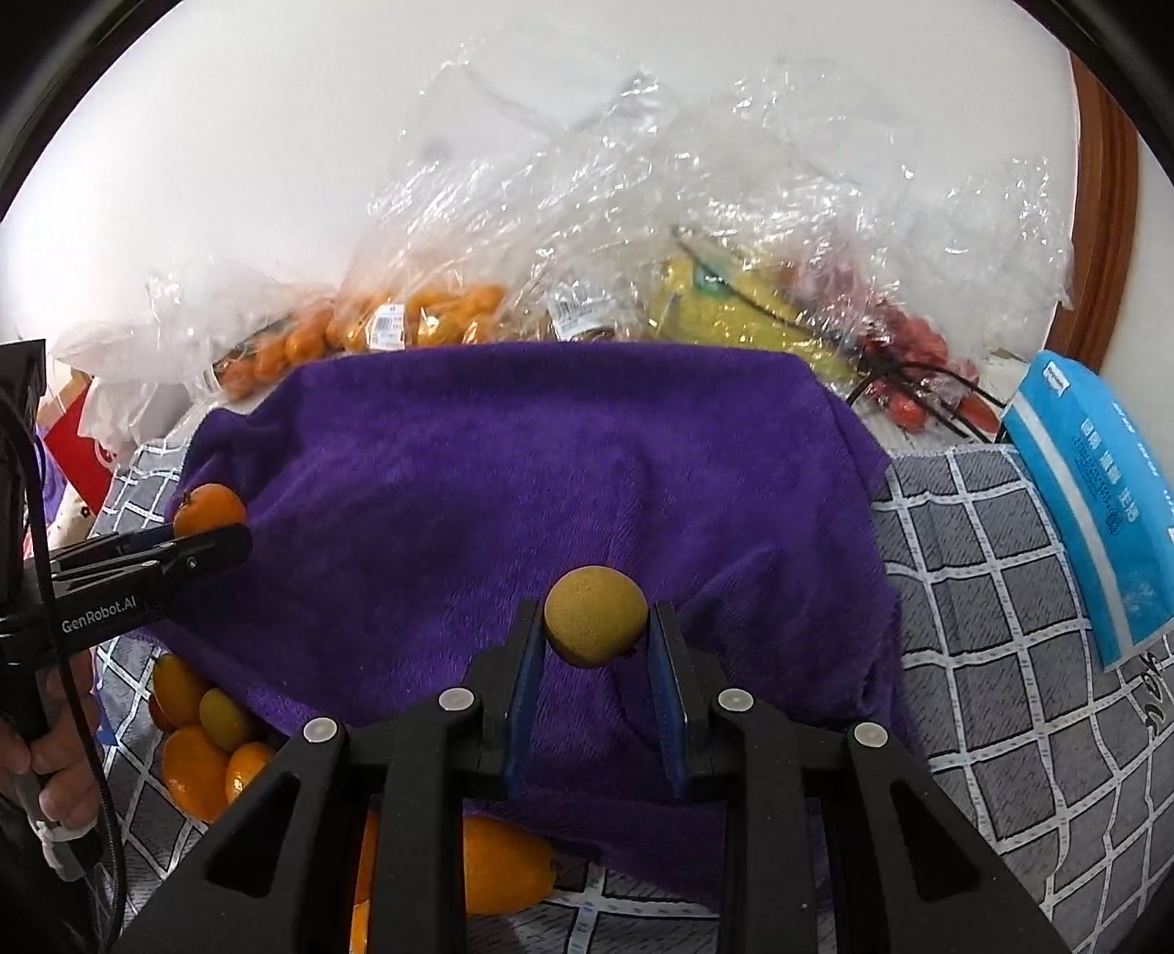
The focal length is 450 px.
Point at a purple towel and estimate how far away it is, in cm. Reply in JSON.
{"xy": [417, 492], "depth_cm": 20.8}
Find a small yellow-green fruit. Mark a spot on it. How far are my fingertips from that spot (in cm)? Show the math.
Where the fingertips would meet: pixel (599, 625), depth ≈ 12.9 cm
Small yellow-green fruit: pixel (596, 614), depth ≈ 10.8 cm
Ahead = object depth − fingertip depth = 10.8 − 12.9 = -2.1 cm
Right of the fingertips ≈ -0.1 cm
Down from the fingertips ≈ -0.9 cm
Total distance = √(ahead² + right² + down²) = √((-2.1)² + (-0.1)² + (-0.9)²) = 2.3 cm
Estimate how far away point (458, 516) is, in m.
0.194
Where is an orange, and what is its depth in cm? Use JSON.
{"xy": [507, 862], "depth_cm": 8.3}
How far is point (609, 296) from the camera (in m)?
0.256
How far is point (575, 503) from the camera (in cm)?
19.2
